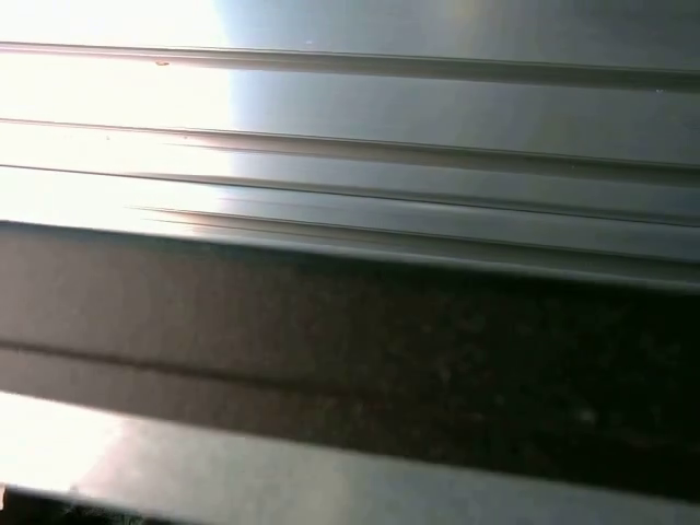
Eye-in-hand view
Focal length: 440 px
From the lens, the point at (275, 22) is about 18.3 centimetres away.
